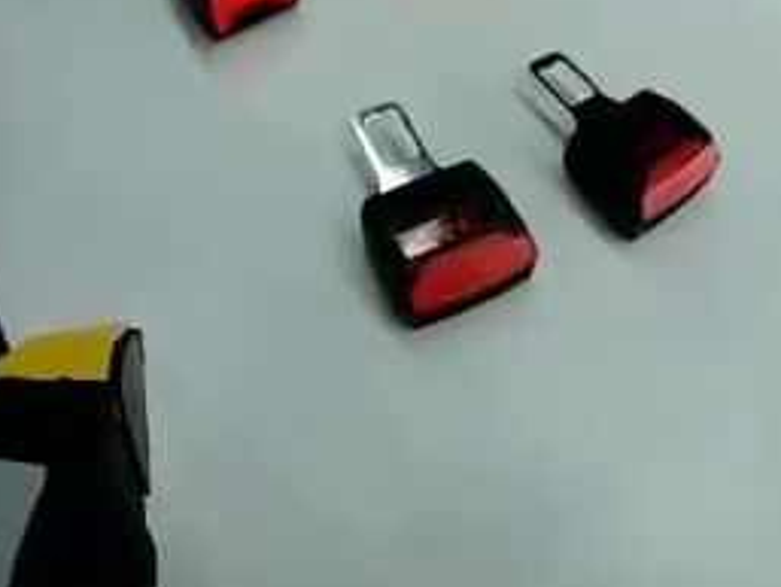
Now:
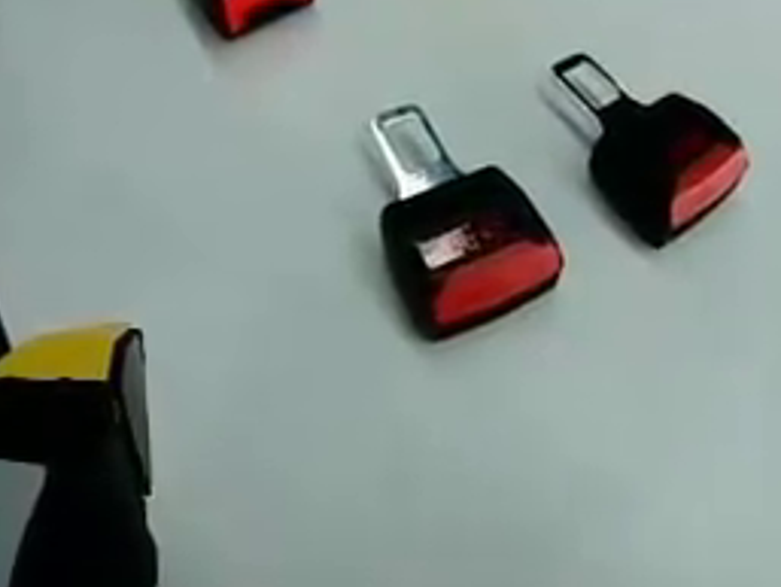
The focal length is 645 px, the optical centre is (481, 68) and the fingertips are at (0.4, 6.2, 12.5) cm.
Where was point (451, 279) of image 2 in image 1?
[427, 269]
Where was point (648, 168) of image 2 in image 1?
[620, 163]
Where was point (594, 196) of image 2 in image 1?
[568, 190]
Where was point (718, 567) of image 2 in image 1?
[702, 561]
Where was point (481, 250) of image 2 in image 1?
[457, 241]
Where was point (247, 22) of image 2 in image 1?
[234, 24]
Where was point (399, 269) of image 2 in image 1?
[379, 261]
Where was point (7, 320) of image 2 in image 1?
[4, 320]
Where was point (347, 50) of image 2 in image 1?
[332, 50]
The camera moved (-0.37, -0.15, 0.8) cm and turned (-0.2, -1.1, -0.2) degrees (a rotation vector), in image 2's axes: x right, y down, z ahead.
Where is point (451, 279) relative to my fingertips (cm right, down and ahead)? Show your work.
Match in image 1: (427, 269)
Lens distortion: small
Without the rotation = (427, 269) rotated by (0.2, 1.1, 0.2) degrees = (439, 266)
Parallax in y = 266 - 279 = -13 px
Pixels from centre = 266 - 68 = 198 px
Depth = (focal length * move down - pixels from centre * move ahead) / parallax = (645 * (-0.15) - 198 * 0.8) / (-13) = (-96.75 - 158.4) / (-13) = -255.15 / (-13) = 19.6 cm
Right of the camera ≈ -1.0 cm
Down from the camera ≈ 6.7 cm
From the fingertips = (right, down, depth) - fingertips = (-1.0, 6.7, 19.6) - (0.4, 6.2, 12.5) = (-1.4, 0.5, 7.1) cm
Between the fingers? no
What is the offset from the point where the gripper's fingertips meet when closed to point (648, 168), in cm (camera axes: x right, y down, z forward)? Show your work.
Match in image 1: (620, 163)
Lens distortion: too large to triangulate
Depth by eye ≈ 24.4 cm
Right of the camera ≈ 6.5 cm
Down from the camera ≈ 3.9 cm
From the fingertips = (right, down, depth) - fingertips = (6.5, 3.9, 24.4) - (0.4, 6.2, 12.5) = (6.1, -2.3, 11.9) cm
Between the fingers? no
